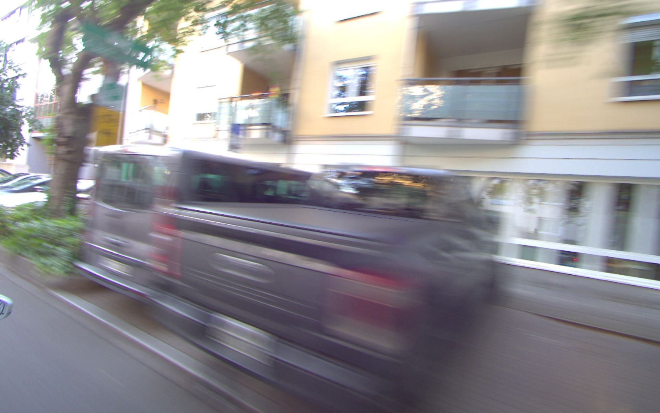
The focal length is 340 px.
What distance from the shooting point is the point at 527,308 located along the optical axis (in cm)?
555

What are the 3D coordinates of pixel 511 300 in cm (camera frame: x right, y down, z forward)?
(313, 142, 591)

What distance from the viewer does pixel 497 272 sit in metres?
5.29

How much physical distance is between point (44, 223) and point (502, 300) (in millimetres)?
8159

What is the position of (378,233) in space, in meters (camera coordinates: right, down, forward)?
(0.27, 0.10, 1.93)

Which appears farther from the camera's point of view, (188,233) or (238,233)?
(188,233)

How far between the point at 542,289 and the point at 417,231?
6184mm

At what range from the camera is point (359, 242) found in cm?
177

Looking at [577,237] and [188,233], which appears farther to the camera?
[577,237]

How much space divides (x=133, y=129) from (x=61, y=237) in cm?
1189

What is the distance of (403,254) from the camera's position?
6.32ft

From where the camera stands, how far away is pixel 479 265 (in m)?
3.70

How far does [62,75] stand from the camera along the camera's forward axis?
21.6 ft

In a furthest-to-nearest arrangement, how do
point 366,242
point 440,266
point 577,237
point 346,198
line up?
point 577,237, point 346,198, point 440,266, point 366,242

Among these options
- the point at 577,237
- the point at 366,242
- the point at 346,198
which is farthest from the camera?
the point at 577,237

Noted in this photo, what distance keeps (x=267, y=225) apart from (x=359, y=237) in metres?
0.68

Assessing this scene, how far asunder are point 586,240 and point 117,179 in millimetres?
8407

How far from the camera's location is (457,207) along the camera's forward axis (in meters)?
3.32

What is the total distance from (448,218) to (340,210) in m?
1.16

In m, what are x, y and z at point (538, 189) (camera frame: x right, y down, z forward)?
(4.71, -0.58, 7.73)

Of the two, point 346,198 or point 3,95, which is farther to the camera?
point 3,95

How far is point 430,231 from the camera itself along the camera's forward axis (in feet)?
8.75

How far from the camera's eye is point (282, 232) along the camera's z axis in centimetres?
190
